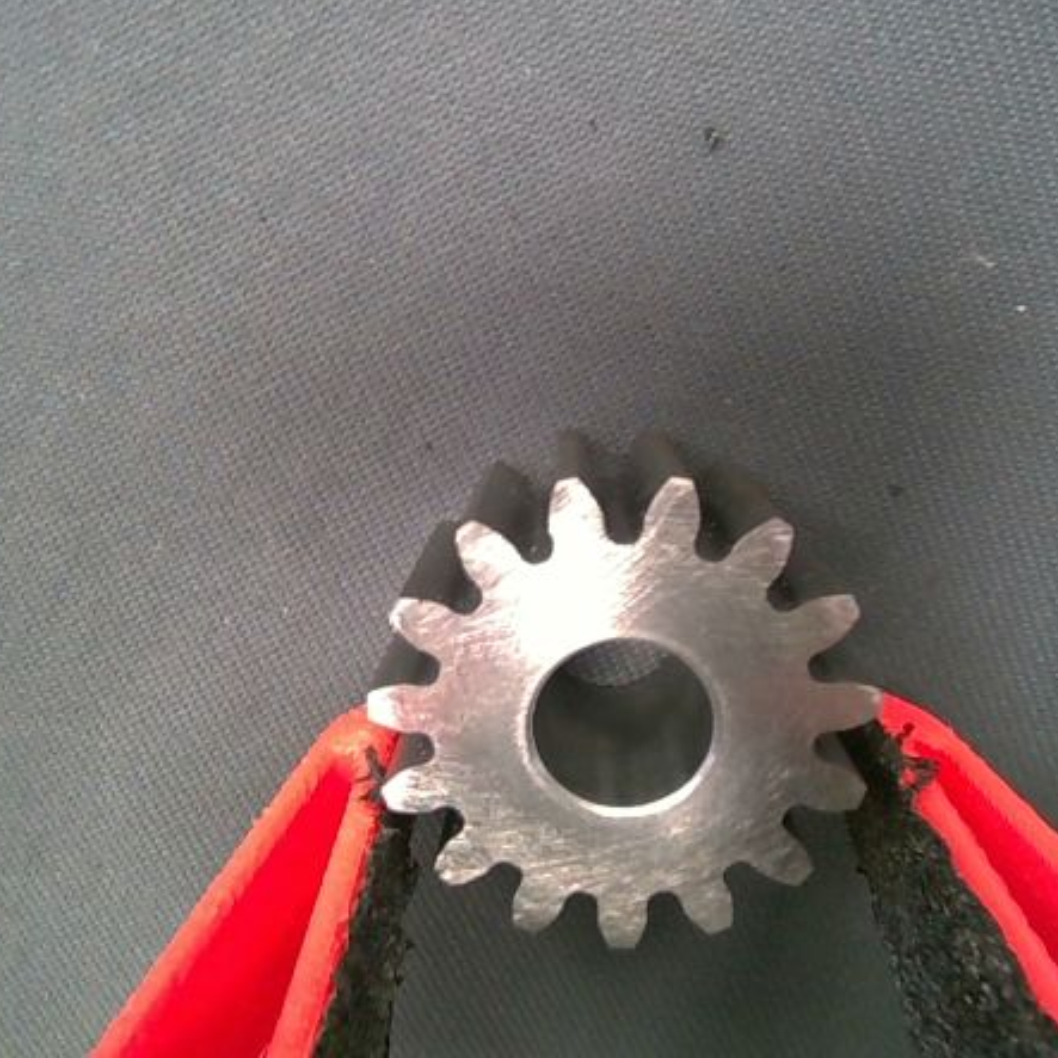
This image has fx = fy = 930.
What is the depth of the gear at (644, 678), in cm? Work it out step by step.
True size ≈ 3.3 cm
Edges: (513, 864), (751, 529)
Apparent size = √((751 - 513)² + (864 - 529)²) = 411 px
Distance from the camera = focal length × true size / apparent size = 930 × 3.3 / 411 = 7.5 cm
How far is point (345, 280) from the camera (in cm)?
9.0
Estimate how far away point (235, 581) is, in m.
0.097
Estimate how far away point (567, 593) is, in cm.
7.2
